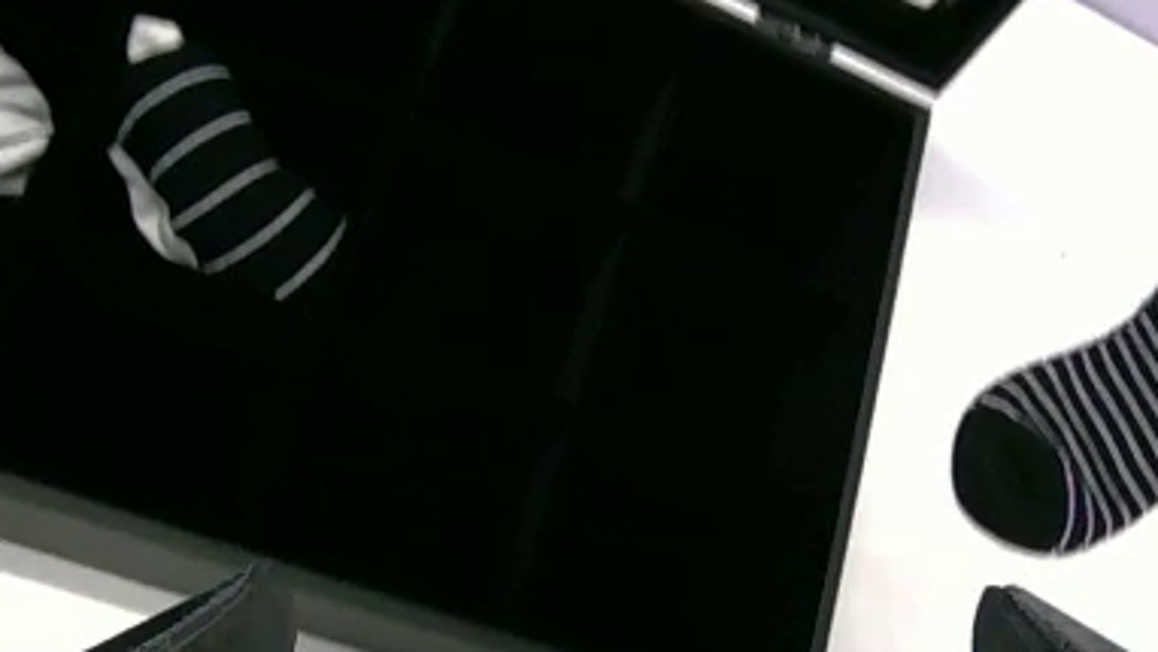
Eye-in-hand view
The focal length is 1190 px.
Width-wise, the striped sock at pixel (213, 201) comes in at 4.5 cm.
The striped sock at pixel (213, 201) is at a depth of 36.0 cm.
Measured end to end, the striped sock at pixel (213, 201) is approximately 7.9 cm.
The box at pixel (544, 450) and the striped sock at pixel (213, 201) are 13.1 cm apart.
